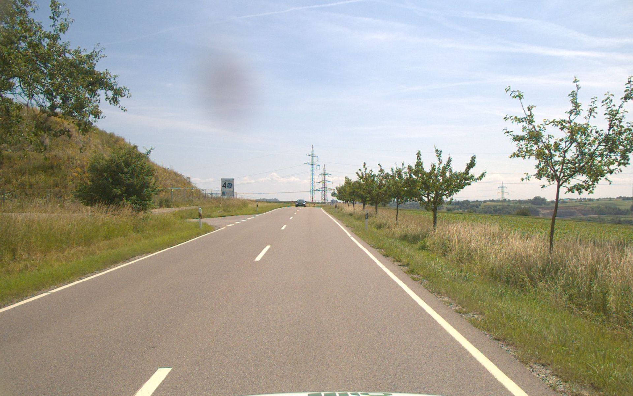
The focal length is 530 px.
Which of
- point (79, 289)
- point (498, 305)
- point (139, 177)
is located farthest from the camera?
point (139, 177)

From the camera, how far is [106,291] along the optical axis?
8.92 meters

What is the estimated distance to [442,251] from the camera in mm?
17249

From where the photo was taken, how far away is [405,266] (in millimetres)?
12733

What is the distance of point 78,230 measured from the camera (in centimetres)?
1586

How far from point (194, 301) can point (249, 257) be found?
5.76 m

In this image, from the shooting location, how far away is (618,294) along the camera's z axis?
7.64 metres

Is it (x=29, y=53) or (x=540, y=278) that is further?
(x=29, y=53)

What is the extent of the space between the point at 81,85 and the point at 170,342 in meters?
9.49

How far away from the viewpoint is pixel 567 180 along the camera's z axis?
1310cm

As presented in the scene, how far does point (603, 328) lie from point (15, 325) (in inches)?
290

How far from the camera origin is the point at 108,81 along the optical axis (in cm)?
1404

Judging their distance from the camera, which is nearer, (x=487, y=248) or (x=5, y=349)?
(x=5, y=349)

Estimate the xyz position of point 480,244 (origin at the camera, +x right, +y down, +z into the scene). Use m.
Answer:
(4.45, 1.31, 14.91)

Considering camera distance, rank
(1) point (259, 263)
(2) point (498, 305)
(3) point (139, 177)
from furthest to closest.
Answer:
(3) point (139, 177)
(1) point (259, 263)
(2) point (498, 305)

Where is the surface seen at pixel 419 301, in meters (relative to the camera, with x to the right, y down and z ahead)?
(1.49, 1.55, 8.13)

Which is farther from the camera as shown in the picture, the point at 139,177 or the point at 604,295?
the point at 139,177

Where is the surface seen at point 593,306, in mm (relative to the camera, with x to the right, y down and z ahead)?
(4172, 1631, 8166)

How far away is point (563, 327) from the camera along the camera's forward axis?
20.9 ft

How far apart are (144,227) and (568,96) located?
1597 cm

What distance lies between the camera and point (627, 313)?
23.9 ft

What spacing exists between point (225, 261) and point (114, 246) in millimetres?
6032

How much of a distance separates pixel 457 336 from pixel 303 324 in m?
1.80
